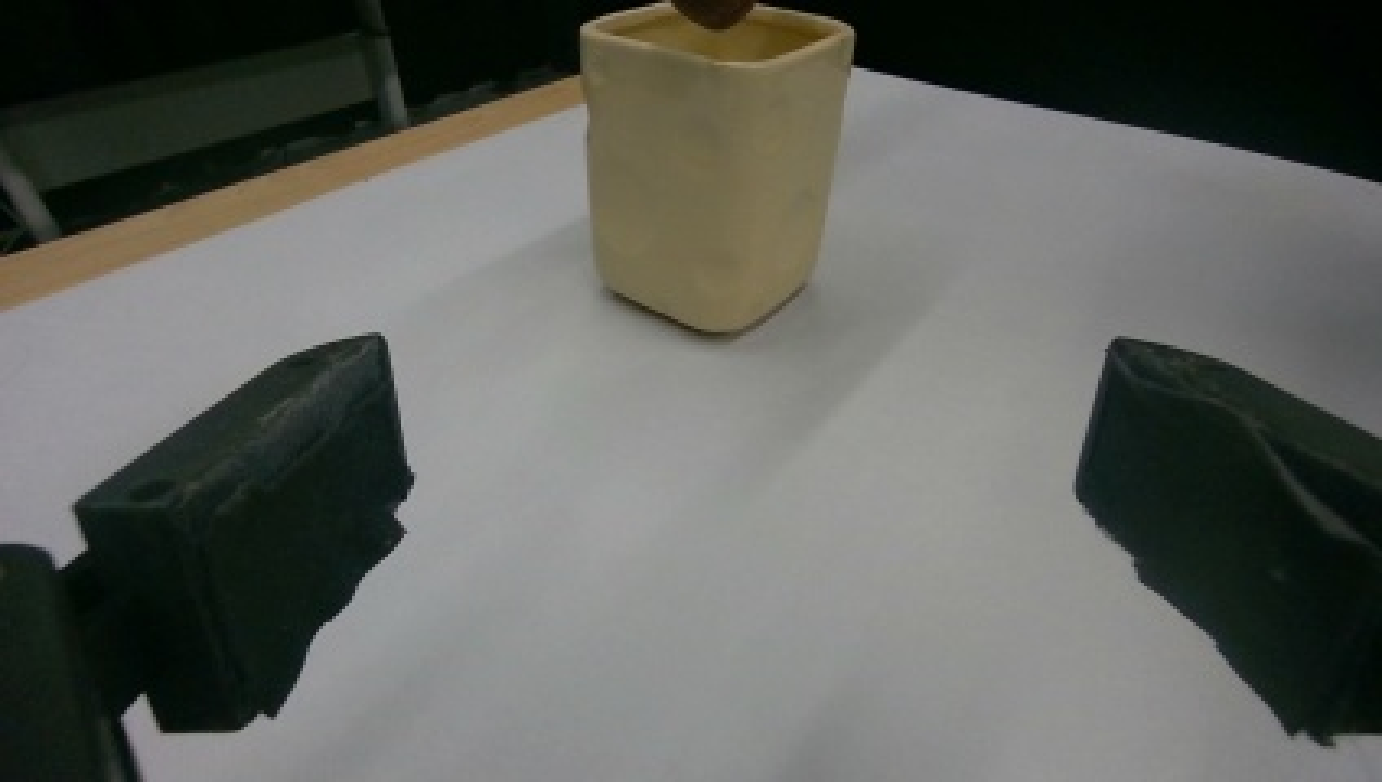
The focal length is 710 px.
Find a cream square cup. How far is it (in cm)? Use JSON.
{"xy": [718, 105], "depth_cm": 23.1}
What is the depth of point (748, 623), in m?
0.197
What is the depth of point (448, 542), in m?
0.215
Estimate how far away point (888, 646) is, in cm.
19.3
